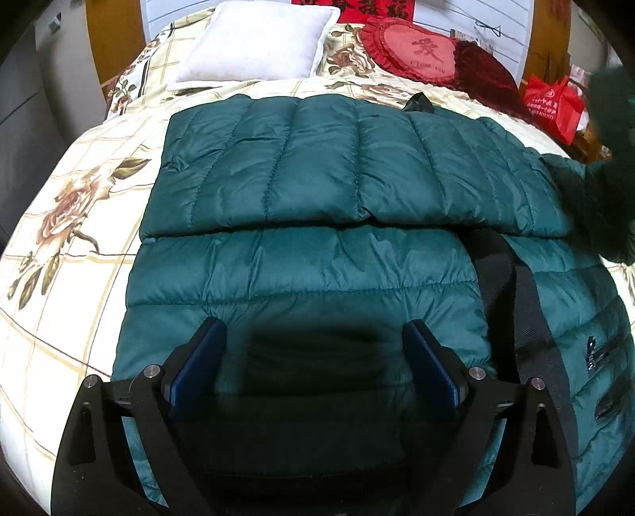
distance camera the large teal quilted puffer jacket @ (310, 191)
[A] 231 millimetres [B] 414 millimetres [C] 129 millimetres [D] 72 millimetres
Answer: [C] 129 millimetres
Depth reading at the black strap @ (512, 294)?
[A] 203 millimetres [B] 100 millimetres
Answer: [B] 100 millimetres
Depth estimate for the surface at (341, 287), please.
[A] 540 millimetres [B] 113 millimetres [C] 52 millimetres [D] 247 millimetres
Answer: [B] 113 millimetres
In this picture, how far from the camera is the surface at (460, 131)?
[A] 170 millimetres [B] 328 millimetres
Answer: [A] 170 millimetres
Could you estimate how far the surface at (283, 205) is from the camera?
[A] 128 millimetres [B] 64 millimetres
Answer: [A] 128 millimetres
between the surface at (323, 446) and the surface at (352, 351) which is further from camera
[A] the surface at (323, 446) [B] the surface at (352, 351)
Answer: [B] the surface at (352, 351)
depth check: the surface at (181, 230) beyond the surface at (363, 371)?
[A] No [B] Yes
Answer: [B] Yes
